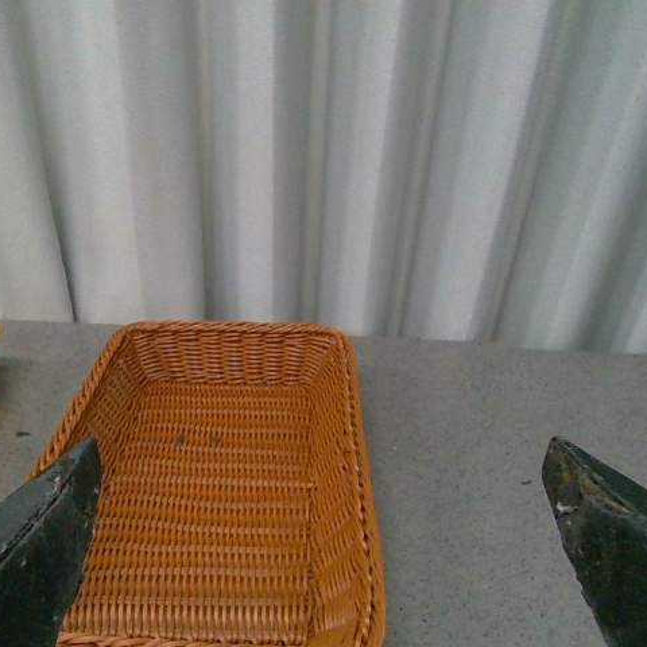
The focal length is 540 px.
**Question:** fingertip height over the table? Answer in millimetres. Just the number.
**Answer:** 279

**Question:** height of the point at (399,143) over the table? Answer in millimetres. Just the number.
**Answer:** 239

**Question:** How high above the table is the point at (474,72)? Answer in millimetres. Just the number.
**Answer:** 311

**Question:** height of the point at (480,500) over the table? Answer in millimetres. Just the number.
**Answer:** 0

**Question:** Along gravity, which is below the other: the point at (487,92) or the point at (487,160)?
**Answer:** point at (487,160)

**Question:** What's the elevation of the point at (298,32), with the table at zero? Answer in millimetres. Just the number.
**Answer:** 346

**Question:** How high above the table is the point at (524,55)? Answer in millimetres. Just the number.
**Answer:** 329

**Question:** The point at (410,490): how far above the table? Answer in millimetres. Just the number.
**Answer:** 0

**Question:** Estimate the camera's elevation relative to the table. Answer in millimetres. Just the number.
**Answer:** 348

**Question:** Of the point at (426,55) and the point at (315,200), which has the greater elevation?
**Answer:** point at (426,55)

